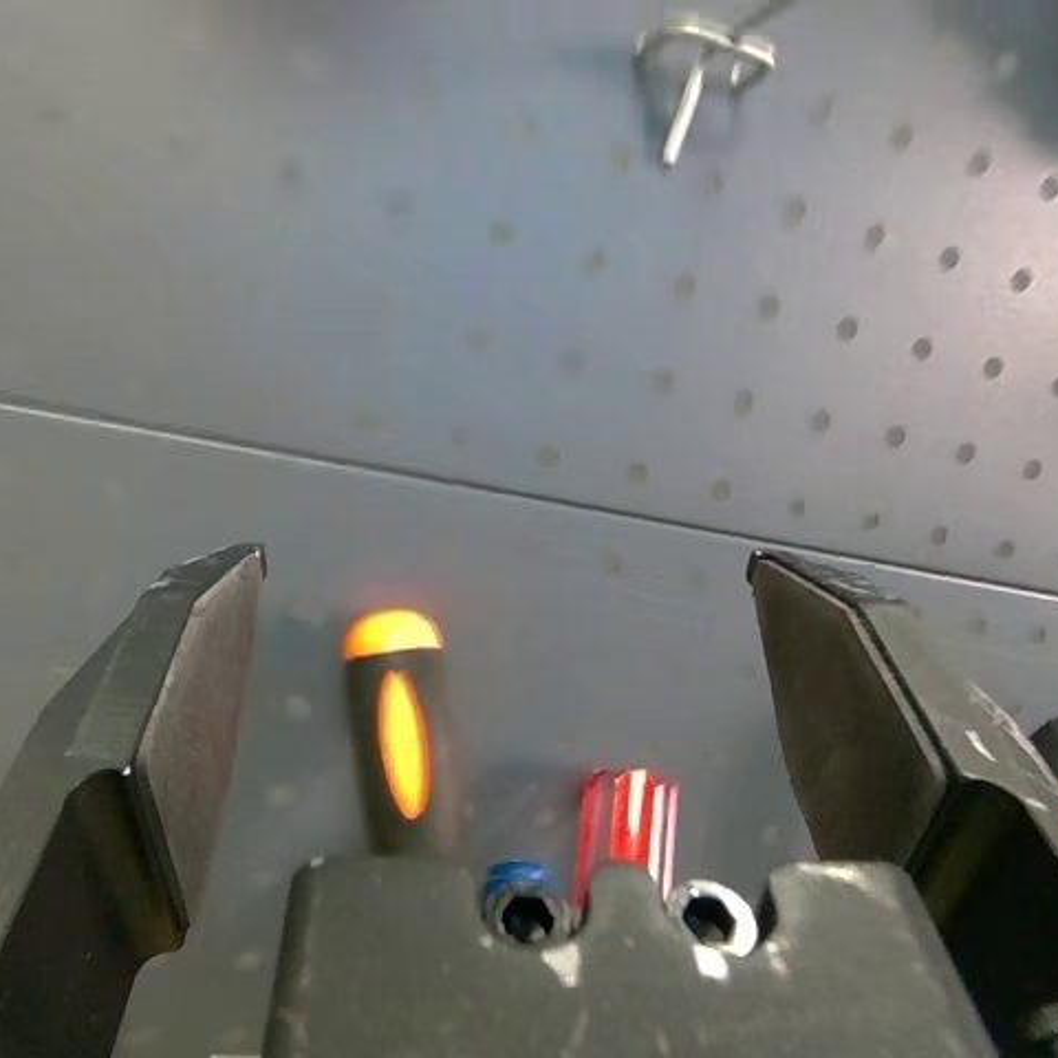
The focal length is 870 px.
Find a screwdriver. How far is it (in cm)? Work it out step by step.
Location: (395, 666)
Endpoints: (352, 742), (448, 729)
Apparent span = sqrt((448 - 352)**2 + (742 - 729)**2) = 97 px
True span ~ 2.5 cm
Distance from the camera = focal length * true span / apparent span = 870 * 2.5 / 97 = 22.4 cm
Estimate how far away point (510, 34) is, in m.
0.201
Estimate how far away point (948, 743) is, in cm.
7.9
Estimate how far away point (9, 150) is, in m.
0.184
